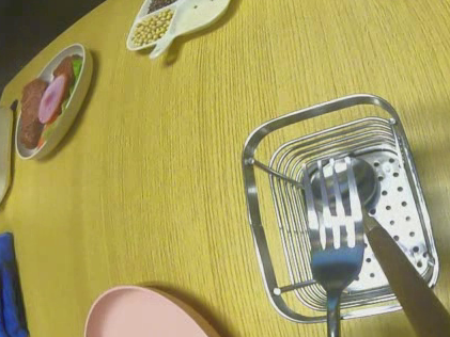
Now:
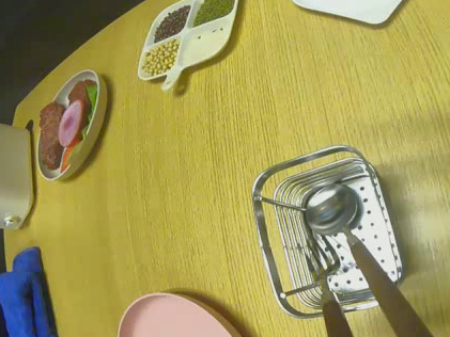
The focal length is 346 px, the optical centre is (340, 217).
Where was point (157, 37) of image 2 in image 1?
[151, 8]
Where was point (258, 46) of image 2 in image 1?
[259, 14]
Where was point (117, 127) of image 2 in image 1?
[98, 101]
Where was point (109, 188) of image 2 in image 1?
[85, 167]
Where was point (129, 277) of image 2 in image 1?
[101, 267]
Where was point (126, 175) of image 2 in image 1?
[104, 153]
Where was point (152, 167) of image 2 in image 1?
[132, 143]
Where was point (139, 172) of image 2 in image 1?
[118, 149]
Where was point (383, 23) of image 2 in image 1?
out of view
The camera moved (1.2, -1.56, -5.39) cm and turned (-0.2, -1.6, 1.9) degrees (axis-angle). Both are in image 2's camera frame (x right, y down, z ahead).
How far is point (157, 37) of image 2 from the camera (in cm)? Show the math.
Same point in image 1: (151, 8)
Lens distortion: too large to triangulate
Depth ≈ 39.8 cm
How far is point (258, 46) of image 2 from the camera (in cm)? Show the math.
Same point in image 1: (259, 14)
Lens distortion: too large to triangulate
Depth ≈ 36.2 cm
